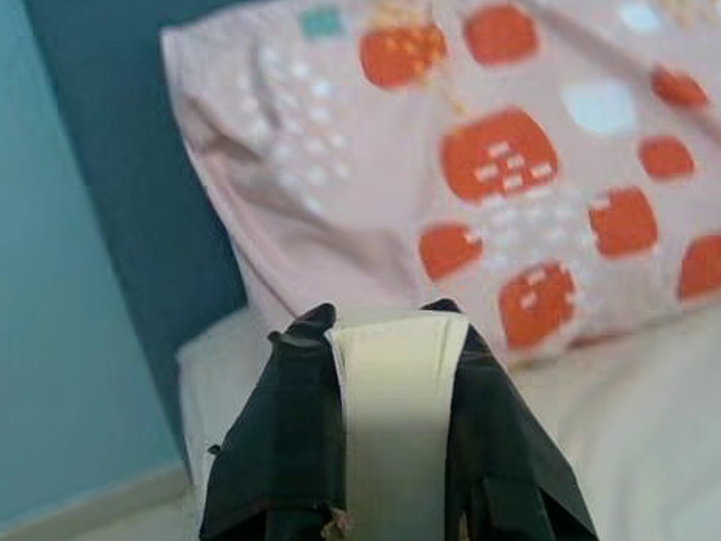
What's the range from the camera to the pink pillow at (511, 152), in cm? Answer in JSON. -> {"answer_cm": 47.8}
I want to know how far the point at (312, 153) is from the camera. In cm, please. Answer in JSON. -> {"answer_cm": 44.1}
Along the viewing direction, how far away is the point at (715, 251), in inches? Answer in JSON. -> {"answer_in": 20.6}
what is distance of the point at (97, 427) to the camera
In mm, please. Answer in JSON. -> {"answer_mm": 814}
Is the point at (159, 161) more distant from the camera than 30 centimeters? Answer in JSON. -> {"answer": true}
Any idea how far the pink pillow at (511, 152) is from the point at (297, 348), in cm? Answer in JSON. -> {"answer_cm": 42.3}
